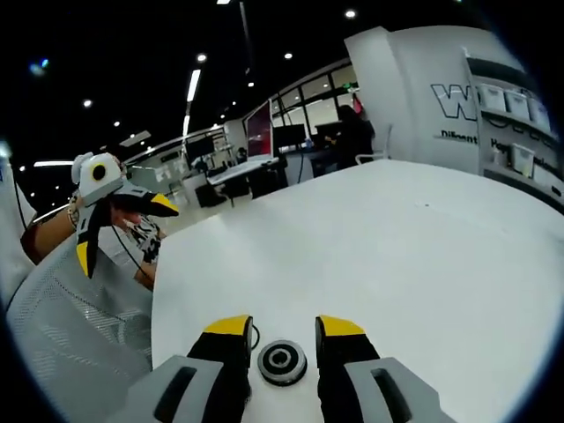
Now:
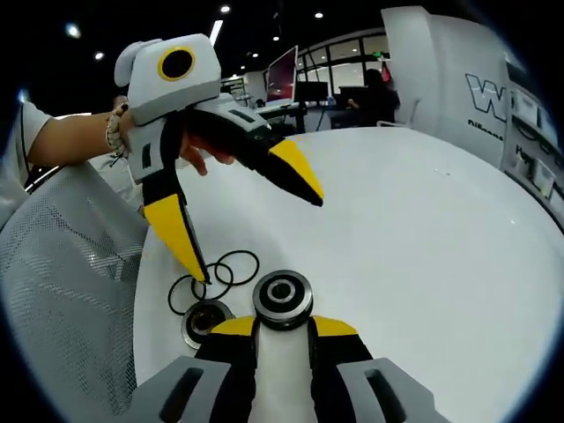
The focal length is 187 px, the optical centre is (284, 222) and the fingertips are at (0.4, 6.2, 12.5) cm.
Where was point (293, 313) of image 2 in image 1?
[291, 374]
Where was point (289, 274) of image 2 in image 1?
[286, 343]
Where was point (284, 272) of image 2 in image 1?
[281, 342]
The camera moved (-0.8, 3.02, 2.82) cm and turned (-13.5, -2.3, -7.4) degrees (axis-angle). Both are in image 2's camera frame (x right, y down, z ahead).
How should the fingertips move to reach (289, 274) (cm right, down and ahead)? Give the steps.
Same point in image 1: (286, 343)
Lens distortion: too large to triangulate
Estimated depth ≈ 13.2 cm
Right of the camera = (x − centre x) × depth ÷ focal length = (289 − 284) × 13.2 ÷ 187 = 0.4 cm
Down from the camera = (y − centre y) × depth ÷ focal length = (274 − 222) × 13.2 ÷ 187 = 3.7 cm
Offset = (right, down, depth) − fingertips = (0.4, 3.7, 13.2) − (0.4, 6.2, 12.5) = (0.0, -2.5, 0.7) cm
Is that point where the fingertips would close? no
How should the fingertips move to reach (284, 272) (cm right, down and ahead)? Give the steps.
Same point in image 1: (281, 342)
Lens distortion: too large to triangulate
Estimated depth ≈ 13.3 cm
Right of the camera = (x − centre x) × depth ÷ focal length = (284 − 284) × 13.3 ÷ 187 = 0.0 cm
Down from the camera = (y − centre y) × depth ÷ focal length = (272 − 222) × 13.3 ÷ 187 = 3.6 cm
Offset = (right, down, depth) − fingertips = (0.0, 3.6, 13.3) − (0.4, 6.2, 12.5) = (-0.4, -2.6, 0.8) cm
Is that point where the fingertips would close? no
